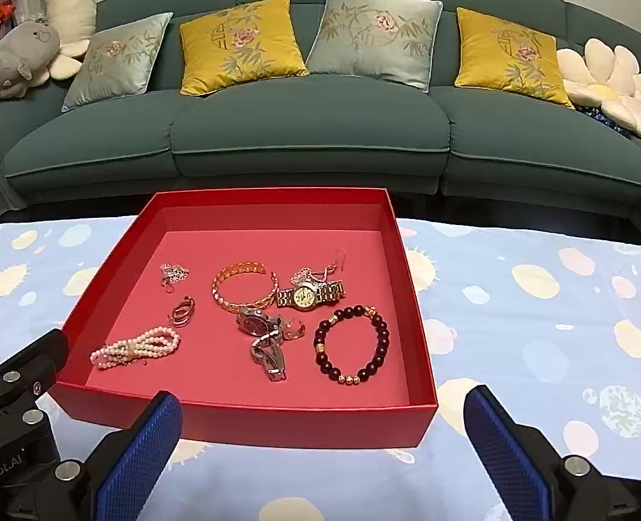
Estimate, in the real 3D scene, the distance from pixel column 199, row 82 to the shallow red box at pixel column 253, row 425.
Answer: ~1.179 m
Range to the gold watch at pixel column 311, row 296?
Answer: ~0.292 m
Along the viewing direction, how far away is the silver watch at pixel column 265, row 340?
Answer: ~0.255 m
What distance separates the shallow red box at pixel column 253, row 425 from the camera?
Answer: ~0.181 m
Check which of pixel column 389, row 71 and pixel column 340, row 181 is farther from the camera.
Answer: pixel column 389, row 71
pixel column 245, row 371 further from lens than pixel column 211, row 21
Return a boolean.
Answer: false
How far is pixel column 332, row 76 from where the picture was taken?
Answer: ~1.099 m
